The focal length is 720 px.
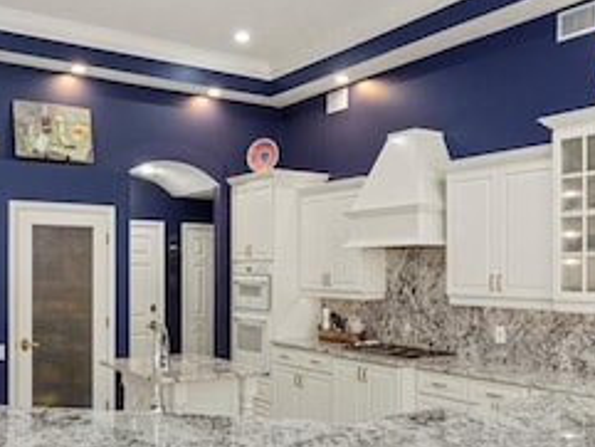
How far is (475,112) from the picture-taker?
5495mm

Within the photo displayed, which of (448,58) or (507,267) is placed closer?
(507,267)

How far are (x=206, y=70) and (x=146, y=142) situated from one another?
880mm

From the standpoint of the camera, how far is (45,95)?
625 centimetres

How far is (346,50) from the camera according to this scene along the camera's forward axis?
6276mm

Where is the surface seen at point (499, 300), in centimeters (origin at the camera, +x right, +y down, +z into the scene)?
(132, 52, 474)

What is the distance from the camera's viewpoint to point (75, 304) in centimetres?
619

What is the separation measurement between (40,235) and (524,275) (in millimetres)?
3906

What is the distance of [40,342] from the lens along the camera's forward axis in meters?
5.98

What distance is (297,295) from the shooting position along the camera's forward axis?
649cm

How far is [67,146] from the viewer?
6.25 meters

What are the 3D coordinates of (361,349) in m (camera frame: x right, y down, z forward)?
(0.49, 1.00, 5.57)

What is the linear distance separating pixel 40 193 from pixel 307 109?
2.72 m

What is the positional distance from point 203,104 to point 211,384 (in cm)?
344

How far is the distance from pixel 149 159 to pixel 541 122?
12.2ft

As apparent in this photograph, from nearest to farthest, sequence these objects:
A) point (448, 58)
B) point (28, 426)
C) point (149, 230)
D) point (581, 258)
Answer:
point (28, 426) < point (581, 258) < point (448, 58) < point (149, 230)

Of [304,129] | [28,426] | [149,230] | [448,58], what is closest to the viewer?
[28,426]

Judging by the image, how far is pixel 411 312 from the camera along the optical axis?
228 inches

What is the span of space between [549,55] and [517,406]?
312 cm

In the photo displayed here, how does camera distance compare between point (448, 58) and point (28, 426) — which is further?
point (448, 58)

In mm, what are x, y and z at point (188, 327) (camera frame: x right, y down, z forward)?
(-1473, 1409, 9476)

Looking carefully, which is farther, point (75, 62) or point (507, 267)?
point (75, 62)

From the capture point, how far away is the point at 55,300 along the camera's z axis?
6.09m
